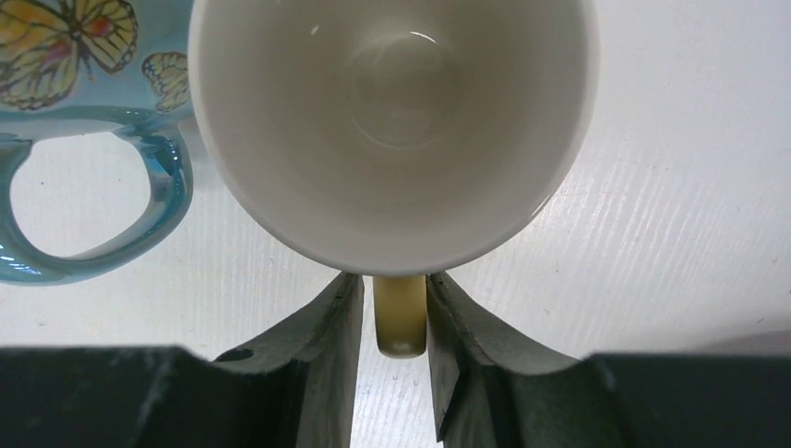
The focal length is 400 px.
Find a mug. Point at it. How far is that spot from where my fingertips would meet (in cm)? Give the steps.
Where the fingertips would meet: at (387, 272), depth ≈ 14.9 cm
Mug: at (394, 112), depth ≈ 15.8 cm
Forward = object depth - fingertip depth = 15.8 - 14.9 = 0.9 cm
Right of the fingertips ≈ 0.3 cm
Down from the fingertips ≈ -6.2 cm
Distance = sqrt(forward^2 + right^2 + down^2) = sqrt(0.9^2 + 0.3^2 + (-6.2)^2) = 6.3 cm
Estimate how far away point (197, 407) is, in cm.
3.3
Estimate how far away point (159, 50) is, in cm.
10.9
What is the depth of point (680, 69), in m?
0.165
